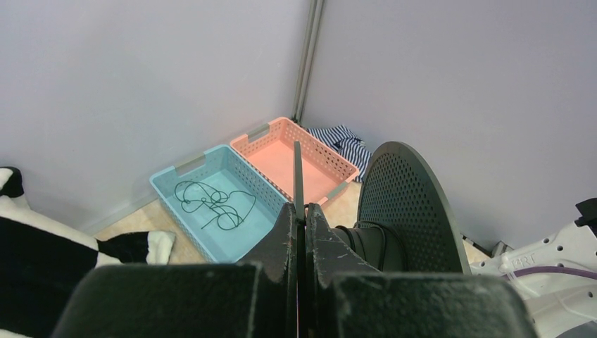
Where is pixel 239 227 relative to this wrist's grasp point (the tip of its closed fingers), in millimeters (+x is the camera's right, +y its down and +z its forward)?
(-152, 118, 569)

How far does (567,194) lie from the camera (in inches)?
26.29

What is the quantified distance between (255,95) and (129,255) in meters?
0.524

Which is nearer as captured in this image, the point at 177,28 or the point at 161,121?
the point at 177,28

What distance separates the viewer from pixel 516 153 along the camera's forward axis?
2.280ft

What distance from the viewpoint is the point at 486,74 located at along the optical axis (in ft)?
2.165

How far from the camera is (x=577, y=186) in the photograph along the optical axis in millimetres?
647

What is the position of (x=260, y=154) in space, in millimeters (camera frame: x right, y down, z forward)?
(-127, -43, 908)

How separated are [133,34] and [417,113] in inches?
26.38

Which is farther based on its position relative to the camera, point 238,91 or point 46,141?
point 238,91

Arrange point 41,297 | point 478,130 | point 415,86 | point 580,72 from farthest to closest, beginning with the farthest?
point 415,86 > point 478,130 > point 580,72 > point 41,297

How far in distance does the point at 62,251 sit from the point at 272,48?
64.5cm

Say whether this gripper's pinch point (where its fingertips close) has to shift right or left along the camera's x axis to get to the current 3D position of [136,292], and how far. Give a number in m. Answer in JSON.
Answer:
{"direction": "left", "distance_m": 0.018}

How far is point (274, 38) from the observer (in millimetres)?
805

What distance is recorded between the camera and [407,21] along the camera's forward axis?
0.714 m

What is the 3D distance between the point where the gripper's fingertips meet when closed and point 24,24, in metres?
0.523

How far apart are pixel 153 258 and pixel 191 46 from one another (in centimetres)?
44.8

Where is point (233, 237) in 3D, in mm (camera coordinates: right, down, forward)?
(-161, 157, 696)

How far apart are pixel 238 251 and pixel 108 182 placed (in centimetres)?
70.9

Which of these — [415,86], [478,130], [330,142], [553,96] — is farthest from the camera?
[330,142]

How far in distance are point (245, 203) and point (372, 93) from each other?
468 millimetres

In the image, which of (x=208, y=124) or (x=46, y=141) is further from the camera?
(x=208, y=124)

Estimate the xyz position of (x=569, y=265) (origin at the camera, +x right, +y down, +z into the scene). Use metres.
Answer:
(0.312, 0.113, 0.353)

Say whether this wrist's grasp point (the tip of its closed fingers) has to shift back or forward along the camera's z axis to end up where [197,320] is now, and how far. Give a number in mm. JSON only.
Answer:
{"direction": "back", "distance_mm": 110}

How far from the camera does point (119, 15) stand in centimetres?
49.9

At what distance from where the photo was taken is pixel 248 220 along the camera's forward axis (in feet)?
2.413

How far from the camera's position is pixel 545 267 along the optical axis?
372 millimetres
